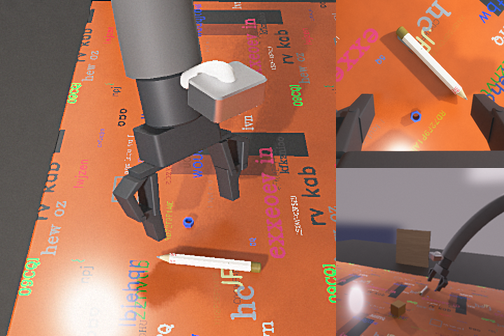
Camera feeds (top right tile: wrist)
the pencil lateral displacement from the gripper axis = Right 0.9cm.
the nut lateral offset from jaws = Left 0.4cm.
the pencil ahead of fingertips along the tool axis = 3.3cm.
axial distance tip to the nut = 1.5cm.
